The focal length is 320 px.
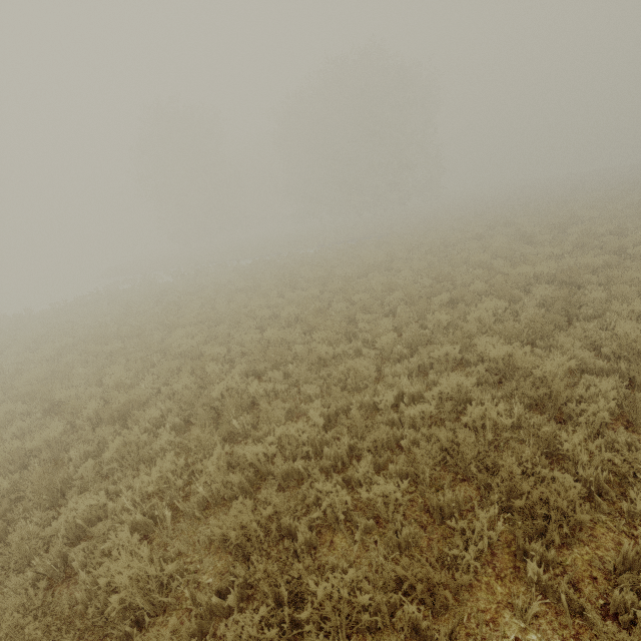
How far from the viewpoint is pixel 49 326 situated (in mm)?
15805

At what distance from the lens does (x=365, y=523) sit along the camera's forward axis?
368 cm

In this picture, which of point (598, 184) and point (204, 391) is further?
point (598, 184)

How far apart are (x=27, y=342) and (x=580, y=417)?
18320 mm

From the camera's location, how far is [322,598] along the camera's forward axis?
2.85 m

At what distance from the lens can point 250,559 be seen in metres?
3.48

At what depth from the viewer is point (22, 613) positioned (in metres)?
3.37

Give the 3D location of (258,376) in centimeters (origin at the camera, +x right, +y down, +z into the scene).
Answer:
(-151, 136, 786)

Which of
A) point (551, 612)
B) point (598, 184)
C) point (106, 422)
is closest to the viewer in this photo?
point (551, 612)

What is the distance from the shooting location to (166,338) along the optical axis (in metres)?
11.7

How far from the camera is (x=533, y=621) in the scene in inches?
108

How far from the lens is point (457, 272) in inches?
447

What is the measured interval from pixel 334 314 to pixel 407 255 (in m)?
7.90

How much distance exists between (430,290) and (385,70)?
106ft

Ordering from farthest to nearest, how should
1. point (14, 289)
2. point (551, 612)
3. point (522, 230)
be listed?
point (14, 289), point (522, 230), point (551, 612)

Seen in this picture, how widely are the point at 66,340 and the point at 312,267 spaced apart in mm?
11059

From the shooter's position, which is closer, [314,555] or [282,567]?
[282,567]

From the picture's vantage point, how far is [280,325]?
10164 mm

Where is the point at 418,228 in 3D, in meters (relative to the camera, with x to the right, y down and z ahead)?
(7.30, -6.85, 23.95)

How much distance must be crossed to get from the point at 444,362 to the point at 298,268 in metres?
11.7

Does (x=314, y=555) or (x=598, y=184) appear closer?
(x=314, y=555)

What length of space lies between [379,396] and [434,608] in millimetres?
3073
